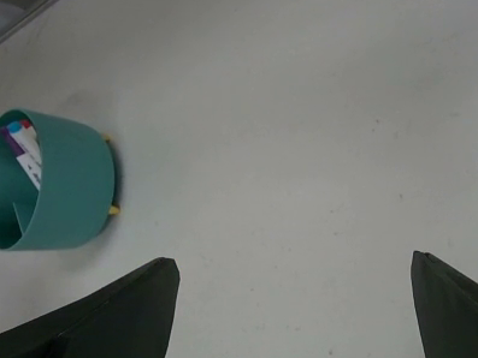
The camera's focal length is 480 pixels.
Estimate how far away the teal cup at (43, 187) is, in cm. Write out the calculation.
Actual span ≈ 13.4 cm
Edges: (43, 114), (43, 249)
Span in pixels = 249 - 114 = 135 px
Depth = focal length · actual span / span in pixels = 480 · 13.4 / 135 = 47.6 cm
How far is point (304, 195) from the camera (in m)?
0.384
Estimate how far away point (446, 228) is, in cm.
31.6
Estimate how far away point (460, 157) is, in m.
0.313
